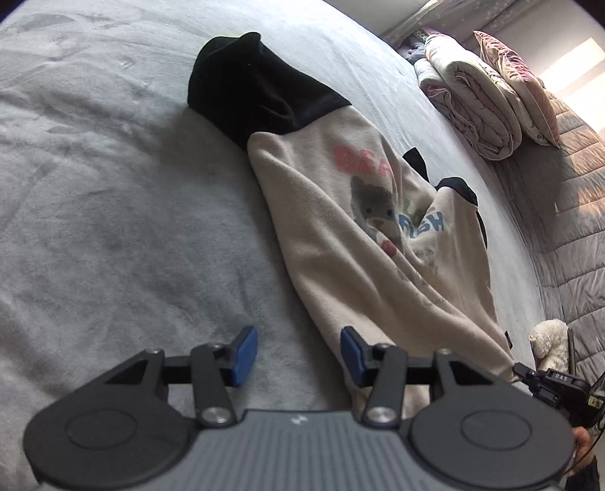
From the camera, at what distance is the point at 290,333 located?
17.6cm

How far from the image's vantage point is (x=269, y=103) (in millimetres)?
208

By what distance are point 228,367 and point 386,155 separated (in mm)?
278

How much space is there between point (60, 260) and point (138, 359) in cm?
8.4

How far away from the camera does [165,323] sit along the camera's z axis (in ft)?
0.451

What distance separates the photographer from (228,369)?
93 mm

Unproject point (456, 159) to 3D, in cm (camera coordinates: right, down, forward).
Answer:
(42.7, -28.8, 63.8)

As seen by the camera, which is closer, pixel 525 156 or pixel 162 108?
pixel 162 108

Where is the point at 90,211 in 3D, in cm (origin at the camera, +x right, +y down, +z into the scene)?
(-12.0, -3.2, 13.0)

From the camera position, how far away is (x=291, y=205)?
197mm

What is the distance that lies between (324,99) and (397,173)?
116 millimetres

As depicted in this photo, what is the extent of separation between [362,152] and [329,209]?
0.100 m

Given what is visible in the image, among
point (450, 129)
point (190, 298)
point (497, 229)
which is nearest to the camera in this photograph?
point (190, 298)

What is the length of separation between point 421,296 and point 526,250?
2.907 ft

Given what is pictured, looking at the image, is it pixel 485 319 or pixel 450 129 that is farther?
pixel 450 129

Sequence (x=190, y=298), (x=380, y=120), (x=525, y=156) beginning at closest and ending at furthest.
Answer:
(x=190, y=298)
(x=380, y=120)
(x=525, y=156)

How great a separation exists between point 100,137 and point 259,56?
0.145 m

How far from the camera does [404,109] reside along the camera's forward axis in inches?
22.01

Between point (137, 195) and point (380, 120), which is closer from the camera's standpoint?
point (137, 195)

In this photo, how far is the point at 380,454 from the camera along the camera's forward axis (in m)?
0.047

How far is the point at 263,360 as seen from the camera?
0.520 feet

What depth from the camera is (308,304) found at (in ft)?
0.603

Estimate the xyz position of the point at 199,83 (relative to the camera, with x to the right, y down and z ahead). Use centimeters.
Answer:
(-7.9, -14.8, 18.4)
